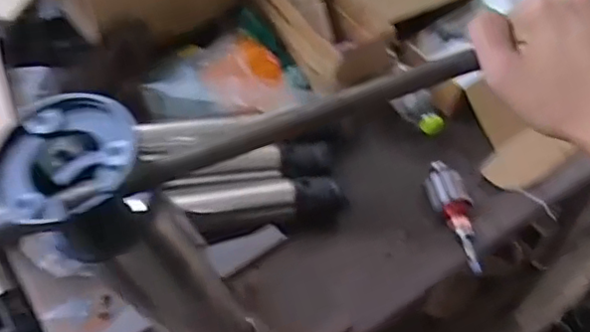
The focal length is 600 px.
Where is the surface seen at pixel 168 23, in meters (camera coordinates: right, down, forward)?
(-0.198, -0.224, 0.944)

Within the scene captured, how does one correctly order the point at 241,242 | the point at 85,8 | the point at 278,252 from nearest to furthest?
1. the point at 241,242
2. the point at 278,252
3. the point at 85,8

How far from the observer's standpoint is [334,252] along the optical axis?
0.824m

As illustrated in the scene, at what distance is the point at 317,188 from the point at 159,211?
45.0 centimetres

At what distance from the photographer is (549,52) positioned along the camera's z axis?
0.323 meters

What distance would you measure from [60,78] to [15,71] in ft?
0.460

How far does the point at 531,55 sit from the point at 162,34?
723mm

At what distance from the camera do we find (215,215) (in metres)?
0.782

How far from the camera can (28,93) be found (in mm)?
872

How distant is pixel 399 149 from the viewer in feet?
3.041

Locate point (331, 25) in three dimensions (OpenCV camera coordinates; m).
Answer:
(0.061, -0.234, 0.990)

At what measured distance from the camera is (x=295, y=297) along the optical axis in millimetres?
785

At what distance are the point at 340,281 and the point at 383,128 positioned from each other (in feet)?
0.840

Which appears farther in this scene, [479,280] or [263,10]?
[479,280]

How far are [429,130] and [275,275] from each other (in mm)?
351

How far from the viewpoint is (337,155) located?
2.872 ft

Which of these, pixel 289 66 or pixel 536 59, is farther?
pixel 289 66

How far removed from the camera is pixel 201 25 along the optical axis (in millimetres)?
986

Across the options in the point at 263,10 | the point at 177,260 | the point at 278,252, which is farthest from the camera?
the point at 263,10

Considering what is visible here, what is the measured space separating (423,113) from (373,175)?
0.463ft

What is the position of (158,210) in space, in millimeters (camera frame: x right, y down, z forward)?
(-80, 26, 354)

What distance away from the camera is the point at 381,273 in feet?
2.792

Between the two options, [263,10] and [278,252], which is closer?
[278,252]
